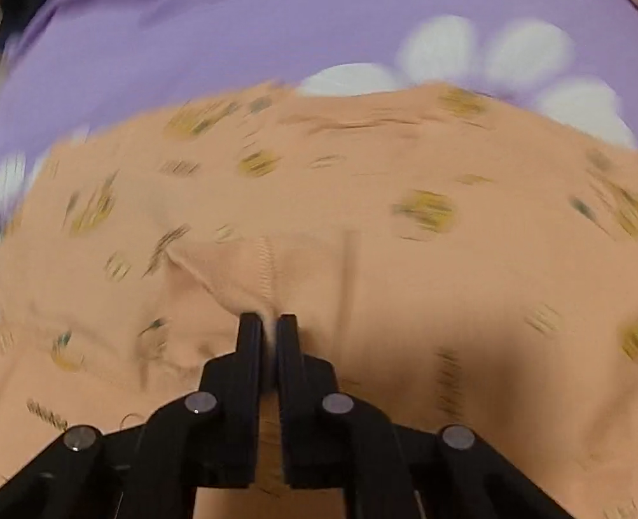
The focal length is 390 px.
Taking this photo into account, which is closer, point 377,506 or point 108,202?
point 377,506

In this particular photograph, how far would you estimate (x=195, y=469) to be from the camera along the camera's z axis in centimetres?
6.9

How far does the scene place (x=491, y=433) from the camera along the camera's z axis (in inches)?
4.70

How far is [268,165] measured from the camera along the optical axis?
0.674 feet

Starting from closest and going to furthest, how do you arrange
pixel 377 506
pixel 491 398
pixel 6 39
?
pixel 377 506, pixel 491 398, pixel 6 39

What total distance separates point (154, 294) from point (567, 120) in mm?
248

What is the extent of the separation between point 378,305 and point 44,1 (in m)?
0.634

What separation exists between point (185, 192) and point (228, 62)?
14.7cm

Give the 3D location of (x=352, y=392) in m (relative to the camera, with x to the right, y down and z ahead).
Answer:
(0.013, 0.048, 0.136)

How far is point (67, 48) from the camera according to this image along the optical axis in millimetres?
327

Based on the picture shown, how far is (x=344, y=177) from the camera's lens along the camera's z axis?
0.636 feet

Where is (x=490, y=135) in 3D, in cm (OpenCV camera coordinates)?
(9.6, -6.6, 19.3)

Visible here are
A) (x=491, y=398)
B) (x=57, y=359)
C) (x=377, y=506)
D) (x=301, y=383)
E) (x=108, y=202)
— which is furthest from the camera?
(x=108, y=202)

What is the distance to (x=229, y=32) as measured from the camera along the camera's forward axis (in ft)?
0.962

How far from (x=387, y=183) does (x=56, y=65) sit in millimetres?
390

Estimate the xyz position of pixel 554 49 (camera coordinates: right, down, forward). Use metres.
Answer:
(0.171, -0.140, 0.209)

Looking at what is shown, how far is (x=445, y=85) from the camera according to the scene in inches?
8.78

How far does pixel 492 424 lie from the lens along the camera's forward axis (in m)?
0.121

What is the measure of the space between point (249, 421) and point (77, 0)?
0.493 metres

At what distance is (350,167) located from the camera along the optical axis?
197mm

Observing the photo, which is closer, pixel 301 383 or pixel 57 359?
pixel 301 383

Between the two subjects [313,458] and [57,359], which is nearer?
[313,458]

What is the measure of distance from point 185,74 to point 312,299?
23.9 centimetres
